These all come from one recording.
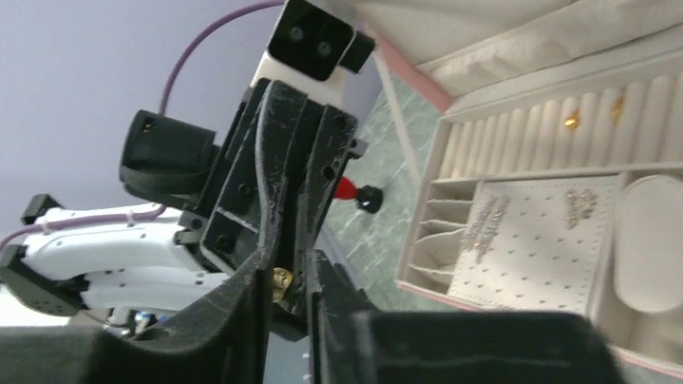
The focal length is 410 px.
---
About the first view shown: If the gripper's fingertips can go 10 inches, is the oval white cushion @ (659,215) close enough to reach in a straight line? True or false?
True
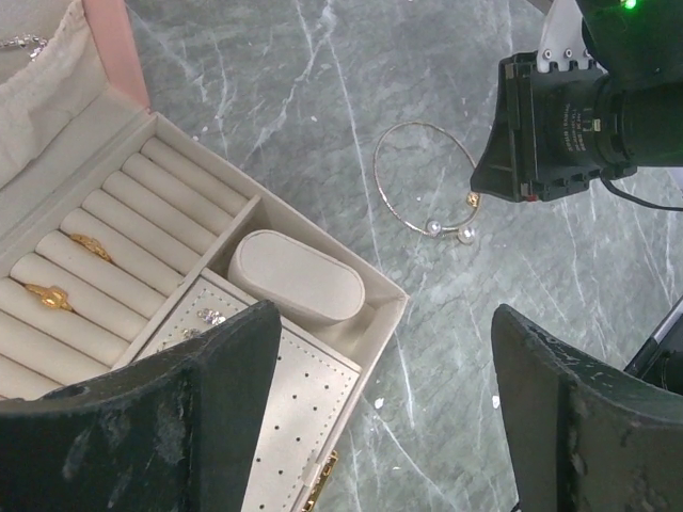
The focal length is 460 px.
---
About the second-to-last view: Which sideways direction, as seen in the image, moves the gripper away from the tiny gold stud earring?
Left
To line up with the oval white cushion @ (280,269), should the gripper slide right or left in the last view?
Left
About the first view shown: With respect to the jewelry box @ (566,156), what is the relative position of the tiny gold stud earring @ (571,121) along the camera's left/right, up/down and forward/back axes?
0 inches right; 1 inch up; 0 inches forward
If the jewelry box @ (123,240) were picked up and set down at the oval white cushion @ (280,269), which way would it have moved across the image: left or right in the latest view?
Right
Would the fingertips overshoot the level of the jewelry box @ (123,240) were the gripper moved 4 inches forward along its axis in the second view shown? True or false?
True
